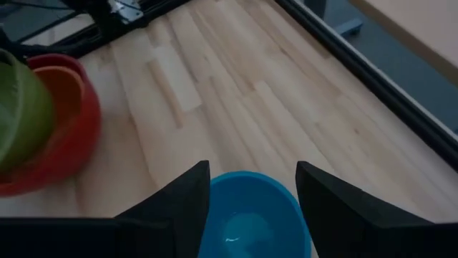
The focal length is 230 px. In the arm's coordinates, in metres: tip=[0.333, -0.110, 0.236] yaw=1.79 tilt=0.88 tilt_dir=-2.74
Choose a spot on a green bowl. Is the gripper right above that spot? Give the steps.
Green bowl: pixel (17, 114)
Going straight down, the gripper lands at: (276, 225)
Gap right in the picture ≈ -0.325 m
Gap up in the picture ≈ 0.130 m
Picture right, in the arm's axes = (cos(yaw), sin(yaw)) = (cos(1.79), sin(1.79)) = (-0.217, 0.976)
Picture up, in the arm's axes = (-sin(yaw), cos(yaw)) = (-0.976, -0.217)
Move = gap right * picture right + gap up * picture up = -0.325 * (-0.217, 0.976) + 0.130 * (-0.976, -0.217) = (-0.056, -0.345) m
Goal = tip + move = (0.333, -0.110) + (-0.056, -0.345) = (0.277, -0.455) m
Distance to move = sqrt((-0.056)^2 + (-0.345)^2) = 0.350 m
Lined up (within 0.02 m)? 0.350 >= 0.02, so no
